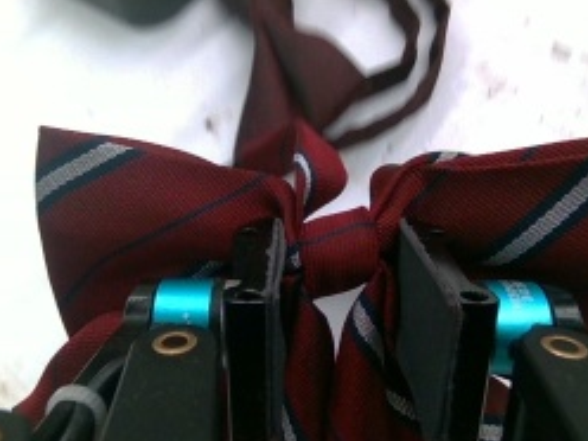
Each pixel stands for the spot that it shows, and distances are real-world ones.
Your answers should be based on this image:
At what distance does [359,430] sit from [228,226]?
0.148 feet

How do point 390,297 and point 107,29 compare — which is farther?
point 107,29

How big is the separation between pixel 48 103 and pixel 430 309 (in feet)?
0.698

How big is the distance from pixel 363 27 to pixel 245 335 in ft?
0.621

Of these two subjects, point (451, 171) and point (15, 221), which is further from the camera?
point (15, 221)

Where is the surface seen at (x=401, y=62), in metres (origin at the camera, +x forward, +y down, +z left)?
(0.203, -0.062, -0.042)

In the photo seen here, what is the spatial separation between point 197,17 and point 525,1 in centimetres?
14.6

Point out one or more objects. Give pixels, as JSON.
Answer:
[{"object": "maroon striped bow tie", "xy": [546, 207]}]

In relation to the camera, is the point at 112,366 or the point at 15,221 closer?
the point at 112,366

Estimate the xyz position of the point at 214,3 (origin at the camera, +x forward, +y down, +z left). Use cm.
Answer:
(24.7, -10.4, 3.8)

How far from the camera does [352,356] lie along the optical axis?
9.4 centimetres

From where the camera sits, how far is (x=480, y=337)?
70mm

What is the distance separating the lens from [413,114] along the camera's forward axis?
203 millimetres

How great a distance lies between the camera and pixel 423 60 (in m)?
0.212

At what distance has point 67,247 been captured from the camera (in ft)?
0.331

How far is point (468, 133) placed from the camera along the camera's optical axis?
196 millimetres

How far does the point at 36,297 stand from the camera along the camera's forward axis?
18.7cm

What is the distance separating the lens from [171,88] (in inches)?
8.87
